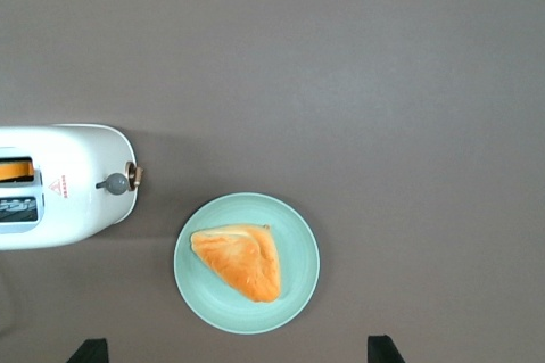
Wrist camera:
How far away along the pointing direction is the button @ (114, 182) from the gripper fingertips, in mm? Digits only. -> 323
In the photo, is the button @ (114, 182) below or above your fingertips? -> Above.
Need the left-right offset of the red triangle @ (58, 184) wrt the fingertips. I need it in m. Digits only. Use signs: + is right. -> -0.207
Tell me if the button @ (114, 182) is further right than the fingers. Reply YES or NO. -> NO.
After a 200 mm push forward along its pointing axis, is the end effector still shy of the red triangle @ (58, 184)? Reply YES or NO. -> YES.
